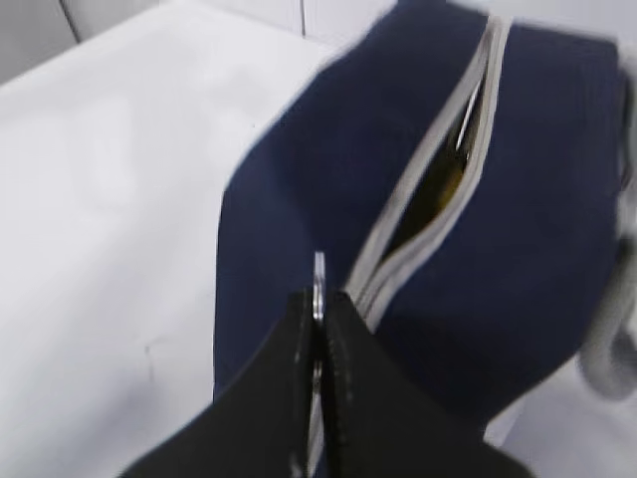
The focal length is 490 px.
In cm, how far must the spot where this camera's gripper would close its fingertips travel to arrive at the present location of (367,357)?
3.6

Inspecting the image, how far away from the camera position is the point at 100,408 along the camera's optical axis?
343 mm

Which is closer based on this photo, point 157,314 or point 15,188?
point 157,314

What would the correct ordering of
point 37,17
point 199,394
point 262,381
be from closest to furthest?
point 262,381
point 199,394
point 37,17

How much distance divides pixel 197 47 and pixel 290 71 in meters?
0.152

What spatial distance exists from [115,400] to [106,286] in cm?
10.1

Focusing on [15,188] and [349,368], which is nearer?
[349,368]

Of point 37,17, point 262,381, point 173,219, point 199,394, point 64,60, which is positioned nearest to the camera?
point 262,381

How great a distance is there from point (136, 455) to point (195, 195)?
237 mm

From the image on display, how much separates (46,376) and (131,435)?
8.7cm

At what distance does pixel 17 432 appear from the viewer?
33.7 cm

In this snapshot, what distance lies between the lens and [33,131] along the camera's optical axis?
55.4 centimetres

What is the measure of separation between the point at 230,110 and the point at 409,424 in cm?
54.8

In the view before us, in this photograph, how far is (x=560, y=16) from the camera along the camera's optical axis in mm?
457

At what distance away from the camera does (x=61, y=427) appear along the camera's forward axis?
33.7cm

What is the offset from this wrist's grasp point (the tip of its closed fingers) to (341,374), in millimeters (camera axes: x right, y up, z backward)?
(5, 0, 40)

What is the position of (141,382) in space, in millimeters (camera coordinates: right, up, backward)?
(-128, -116, -353)

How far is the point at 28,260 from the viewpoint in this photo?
0.430 meters

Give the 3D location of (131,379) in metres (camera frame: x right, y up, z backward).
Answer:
(-0.136, -0.115, -0.355)

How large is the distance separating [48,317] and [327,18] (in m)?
0.474

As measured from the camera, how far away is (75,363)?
0.366m

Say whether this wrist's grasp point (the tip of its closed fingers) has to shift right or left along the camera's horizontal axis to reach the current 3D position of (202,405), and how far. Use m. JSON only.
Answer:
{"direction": "left", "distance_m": 0.081}

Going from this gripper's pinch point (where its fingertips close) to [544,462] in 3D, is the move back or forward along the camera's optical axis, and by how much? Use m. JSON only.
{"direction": "forward", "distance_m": 0.186}

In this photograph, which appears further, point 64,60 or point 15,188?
point 64,60

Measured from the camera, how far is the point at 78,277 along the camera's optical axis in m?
0.415

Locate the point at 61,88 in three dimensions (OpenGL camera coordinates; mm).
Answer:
(-326, 167, -618)

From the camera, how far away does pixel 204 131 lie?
1.809ft
